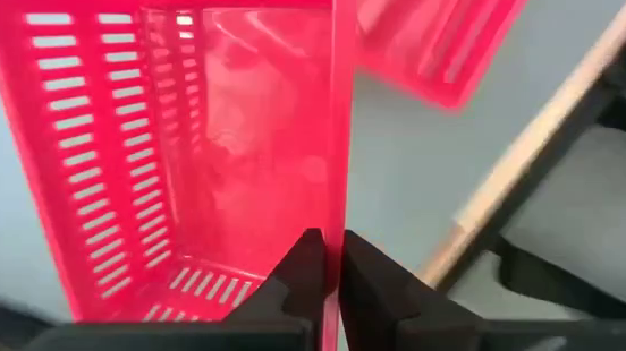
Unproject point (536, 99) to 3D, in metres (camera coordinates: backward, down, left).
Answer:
(-0.278, -0.057, -0.165)

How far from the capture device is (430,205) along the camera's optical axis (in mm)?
297

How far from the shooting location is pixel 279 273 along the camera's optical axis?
0.075 meters

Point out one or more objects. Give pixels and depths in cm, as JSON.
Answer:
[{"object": "red basket", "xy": [193, 144], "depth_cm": 18.1}]

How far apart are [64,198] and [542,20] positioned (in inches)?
12.02

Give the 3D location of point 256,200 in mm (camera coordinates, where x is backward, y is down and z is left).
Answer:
(-185, 13, 29)

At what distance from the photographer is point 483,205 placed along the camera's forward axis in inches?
11.88

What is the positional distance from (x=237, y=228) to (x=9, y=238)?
0.211 metres

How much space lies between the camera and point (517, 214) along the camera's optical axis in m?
0.310

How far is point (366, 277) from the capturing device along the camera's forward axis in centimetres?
7.4

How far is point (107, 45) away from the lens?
146 mm

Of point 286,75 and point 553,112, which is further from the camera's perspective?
point 553,112

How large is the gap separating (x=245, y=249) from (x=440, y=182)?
170mm

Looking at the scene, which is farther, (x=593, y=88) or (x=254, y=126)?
(x=593, y=88)

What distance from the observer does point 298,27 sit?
156 millimetres

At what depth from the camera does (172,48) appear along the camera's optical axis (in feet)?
0.545

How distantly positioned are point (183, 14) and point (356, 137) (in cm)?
15.0

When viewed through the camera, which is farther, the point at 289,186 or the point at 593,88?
the point at 593,88
